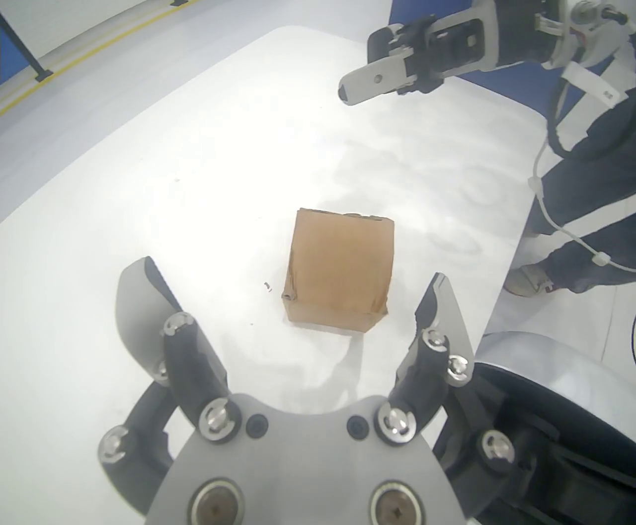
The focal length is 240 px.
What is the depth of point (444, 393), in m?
0.073
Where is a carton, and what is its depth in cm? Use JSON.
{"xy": [343, 264], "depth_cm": 17.2}
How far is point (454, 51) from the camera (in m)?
0.147
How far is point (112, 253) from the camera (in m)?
0.291
